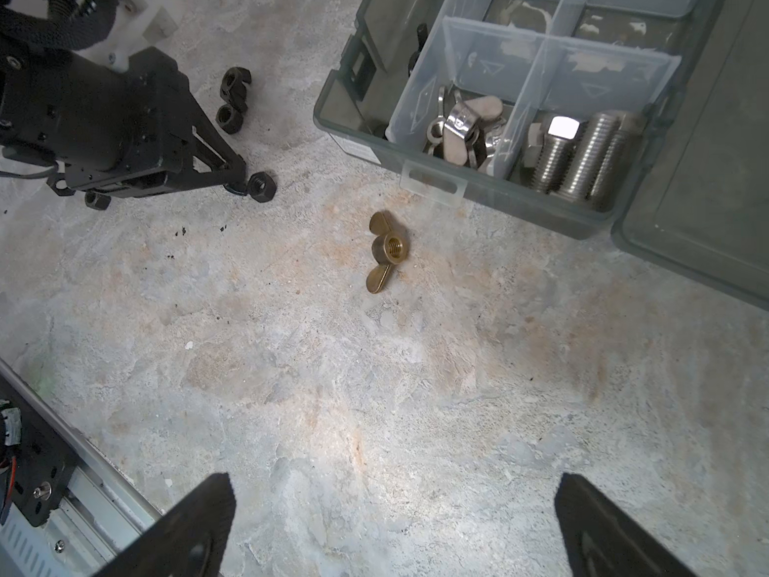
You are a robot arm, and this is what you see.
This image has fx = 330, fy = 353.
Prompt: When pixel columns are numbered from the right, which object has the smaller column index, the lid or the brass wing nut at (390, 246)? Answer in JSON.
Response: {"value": "the lid"}

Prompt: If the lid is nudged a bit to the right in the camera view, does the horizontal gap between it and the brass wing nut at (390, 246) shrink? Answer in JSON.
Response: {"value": "no"}

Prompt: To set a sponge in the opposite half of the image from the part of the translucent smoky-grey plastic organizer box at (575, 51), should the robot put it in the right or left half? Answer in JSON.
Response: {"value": "left"}

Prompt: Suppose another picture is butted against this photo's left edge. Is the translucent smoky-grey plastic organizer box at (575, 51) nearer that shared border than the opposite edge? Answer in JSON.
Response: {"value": "no"}

